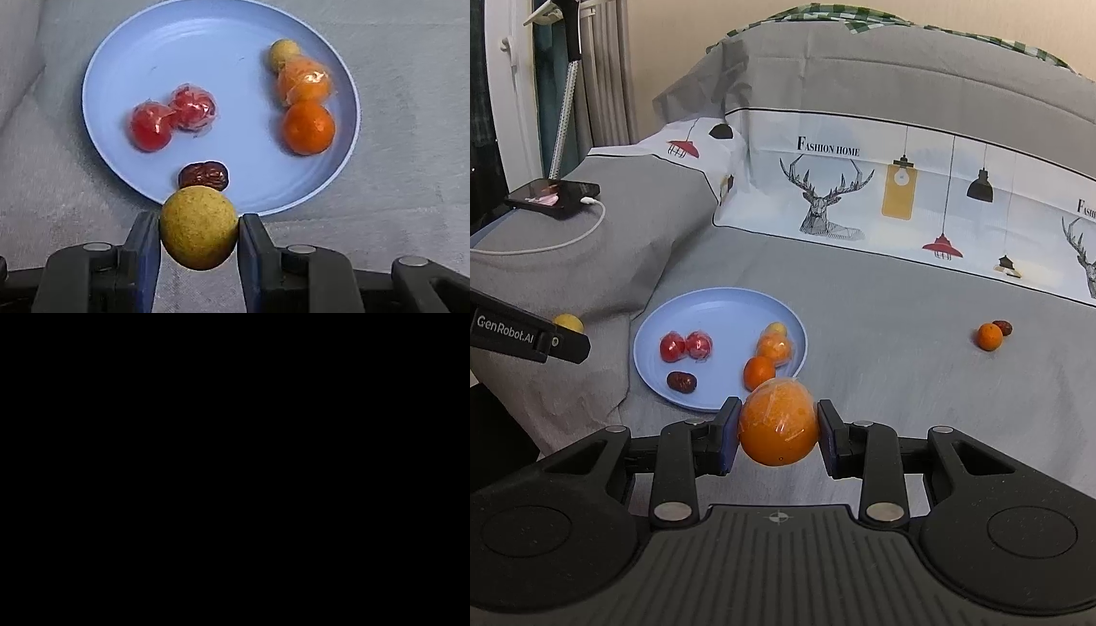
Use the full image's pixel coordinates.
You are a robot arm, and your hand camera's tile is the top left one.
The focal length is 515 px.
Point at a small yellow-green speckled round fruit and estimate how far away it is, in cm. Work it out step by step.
Location: (199, 227)
Edge pixels: (159, 227), (237, 227)
Size in pixels = 237 - 159 = 78 px
Actual size: about 2.1 cm
Distance = focal length * actual size / size in pixels = 515 * 2.1 / 78 = 13.9 cm
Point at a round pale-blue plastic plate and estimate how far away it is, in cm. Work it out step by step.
Location: (147, 46)
Edge pixels: (82, 85), (361, 120)
Size in pixels = sqrt((361 - 82)^2 + (120 - 85)^2) = 281 px
Actual size: about 20.3 cm
Distance = focal length * actual size / size in pixels = 515 * 20.3 / 281 = 37.2 cm
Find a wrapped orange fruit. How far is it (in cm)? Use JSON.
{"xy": [304, 82], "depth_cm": 36.9}
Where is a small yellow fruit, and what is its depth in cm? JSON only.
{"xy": [283, 53], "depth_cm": 39.6}
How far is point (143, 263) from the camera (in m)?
0.106
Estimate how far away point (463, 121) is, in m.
0.392
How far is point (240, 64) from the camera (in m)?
0.408
